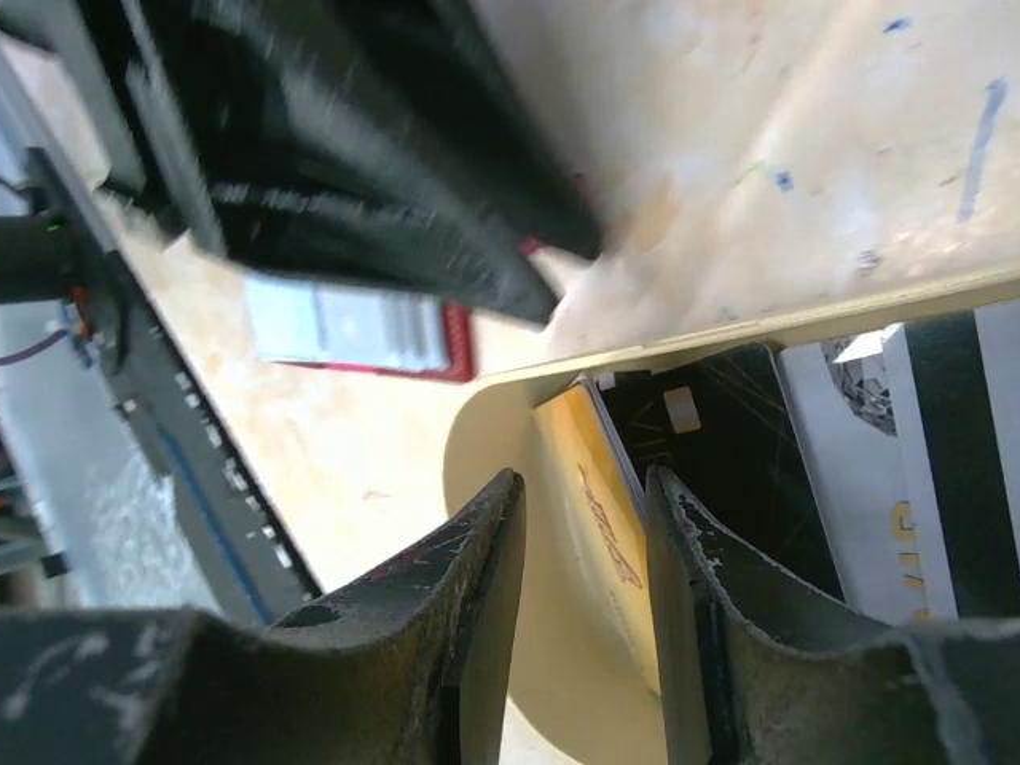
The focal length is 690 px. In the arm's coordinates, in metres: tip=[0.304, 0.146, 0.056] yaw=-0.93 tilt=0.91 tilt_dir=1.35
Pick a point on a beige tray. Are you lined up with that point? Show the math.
Beige tray: at (585, 702)
Spot straight below the gripper: (617, 468)
Error right in the image ~ -0.014 m
Error up in the image ~ -0.071 m
Image right, in the arm's axes = (cos(yaw), sin(yaw)) = (cos(-0.93), sin(-0.93)) = (0.598, -0.802)
Image up, in the arm's axes = (-sin(yaw), cos(yaw)) = (0.802, 0.598)
Move = error right * image right + error up * image up = -0.014 * (0.598, -0.802) + (-0.071) * (0.802, 0.598) = (-0.065, -0.031) m
Target = tip + move = (0.304, 0.146) + (-0.065, -0.031) = (0.239, 0.115) m
Distance to move = sqrt((-0.065)**2 + (-0.031)**2) = 0.072 m
Lined up (within 0.02 m)? 0.072 >= 0.02, so no
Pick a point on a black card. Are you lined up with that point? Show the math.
Black card: at (698, 415)
Spot straight below the gripper: (617, 468)
Error right in the image ~ 0.008 m
Error up in the image ~ 0.010 m
Image right, in the arm's axes = (cos(yaw), sin(yaw)) = (cos(-0.93), sin(-0.93)) = (0.598, -0.802)
Image up, in the arm's axes = (-sin(yaw), cos(yaw)) = (0.802, 0.598)
Move = error right * image right + error up * image up = 0.008 * (0.598, -0.802) + 0.010 * (0.802, 0.598) = (0.013, 0.000) m
Target = tip + move = (0.304, 0.146) + (0.013, 0.000) = (0.317, 0.146) m
Distance to move = sqrt(0.013**2 + 0.000**2) = 0.013 m
Lined up (within 0.02 m)? 0.013 < 0.02, so yes
